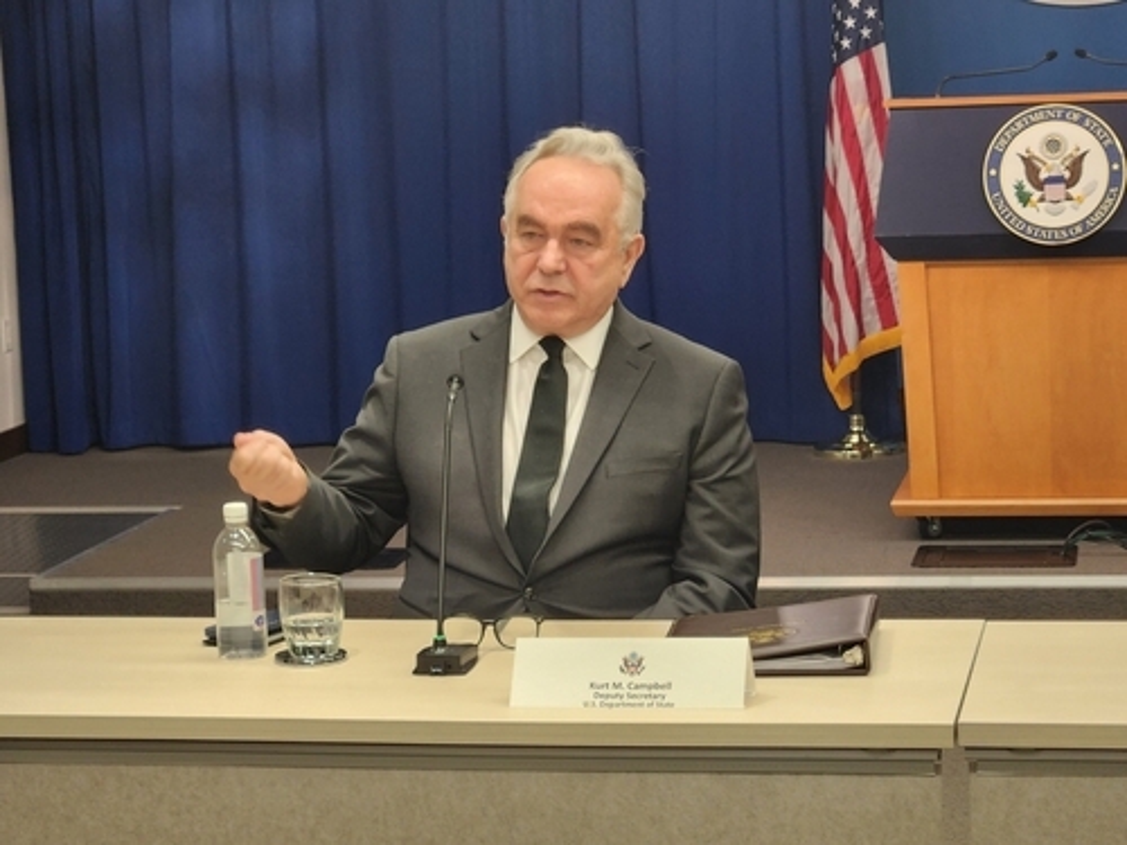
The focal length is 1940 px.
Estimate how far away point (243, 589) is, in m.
2.475
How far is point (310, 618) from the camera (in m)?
2.443
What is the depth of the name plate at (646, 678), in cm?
212.1
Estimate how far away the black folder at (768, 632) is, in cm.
232.6
